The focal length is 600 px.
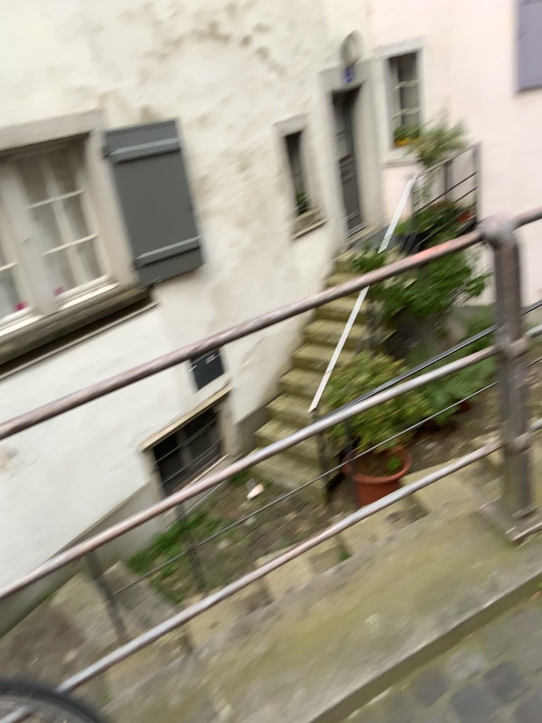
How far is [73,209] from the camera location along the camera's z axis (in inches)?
183

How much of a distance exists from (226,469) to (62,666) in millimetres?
3254

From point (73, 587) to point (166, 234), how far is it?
112 inches

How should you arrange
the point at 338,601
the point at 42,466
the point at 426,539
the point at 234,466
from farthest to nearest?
1. the point at 42,466
2. the point at 426,539
3. the point at 338,601
4. the point at 234,466

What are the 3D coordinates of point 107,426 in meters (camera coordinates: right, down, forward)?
(-1.33, 0.54, 4.84)

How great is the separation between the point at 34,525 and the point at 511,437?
373 centimetres

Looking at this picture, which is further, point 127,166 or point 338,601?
point 127,166

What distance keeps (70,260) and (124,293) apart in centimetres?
50

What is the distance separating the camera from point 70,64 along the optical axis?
13.7ft

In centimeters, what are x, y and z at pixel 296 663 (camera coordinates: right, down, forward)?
(7, 82, 161)

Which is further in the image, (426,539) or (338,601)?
(426,539)

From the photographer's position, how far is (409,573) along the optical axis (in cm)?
179

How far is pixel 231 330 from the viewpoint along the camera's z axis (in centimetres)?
139

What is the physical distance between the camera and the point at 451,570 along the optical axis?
1.76m

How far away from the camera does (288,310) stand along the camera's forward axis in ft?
4.57

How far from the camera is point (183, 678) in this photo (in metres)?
1.63

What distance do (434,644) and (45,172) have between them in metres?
4.09

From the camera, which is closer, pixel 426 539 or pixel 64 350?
pixel 426 539

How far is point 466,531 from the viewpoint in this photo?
6.15 feet

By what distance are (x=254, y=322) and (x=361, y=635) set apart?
915 mm

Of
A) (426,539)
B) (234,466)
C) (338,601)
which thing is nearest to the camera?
(234,466)

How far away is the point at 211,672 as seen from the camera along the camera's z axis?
1631mm

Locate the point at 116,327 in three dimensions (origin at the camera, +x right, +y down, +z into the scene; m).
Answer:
(-1.24, -0.25, 4.77)
